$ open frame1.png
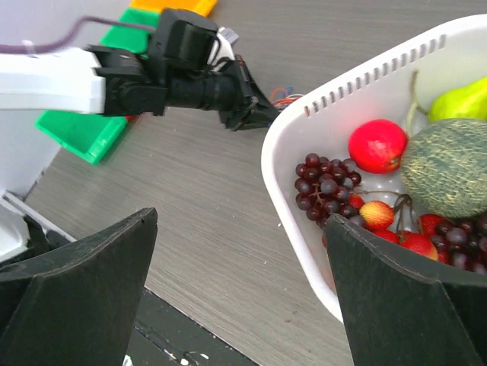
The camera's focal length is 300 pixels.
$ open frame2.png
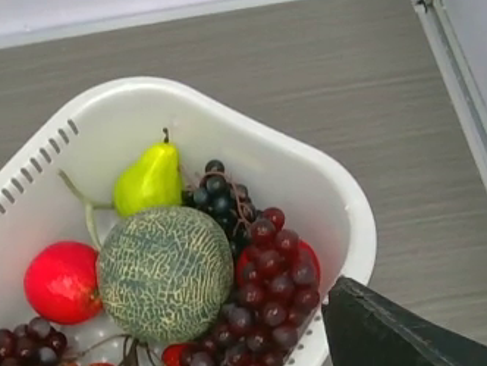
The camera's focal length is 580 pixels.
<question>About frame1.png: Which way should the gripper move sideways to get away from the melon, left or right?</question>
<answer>Left</answer>
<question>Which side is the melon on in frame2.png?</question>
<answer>Left</answer>
